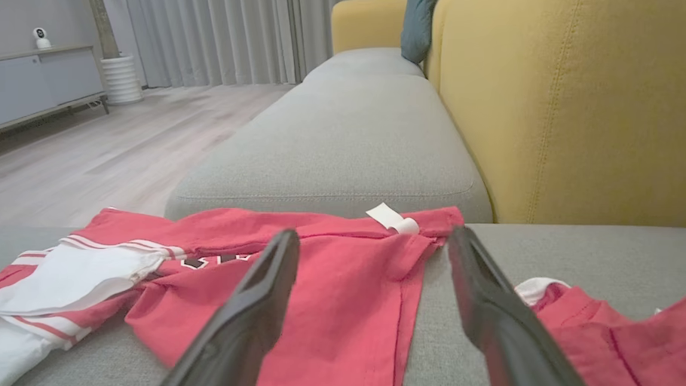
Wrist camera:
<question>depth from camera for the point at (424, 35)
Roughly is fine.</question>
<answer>166 centimeters.</answer>
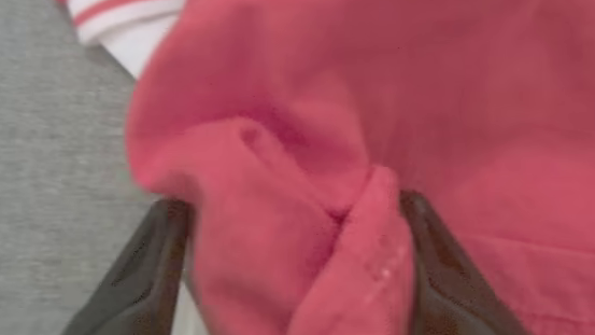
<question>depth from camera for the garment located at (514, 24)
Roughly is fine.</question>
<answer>9 centimeters.</answer>
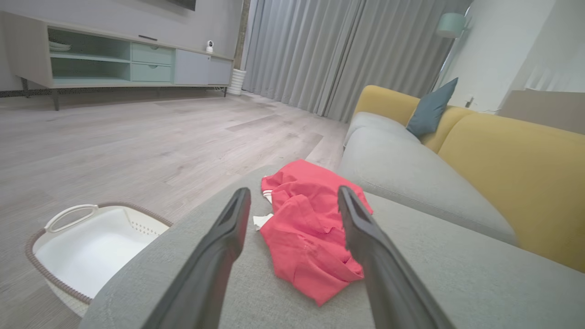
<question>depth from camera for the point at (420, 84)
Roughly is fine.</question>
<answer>340 centimeters.</answer>
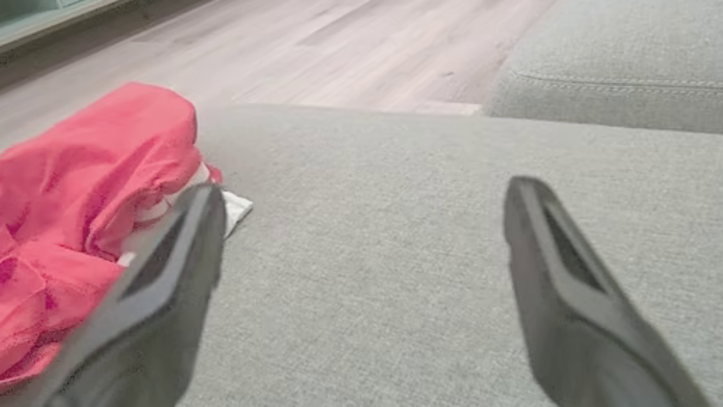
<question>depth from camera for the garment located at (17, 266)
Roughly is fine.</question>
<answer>34 centimeters.</answer>
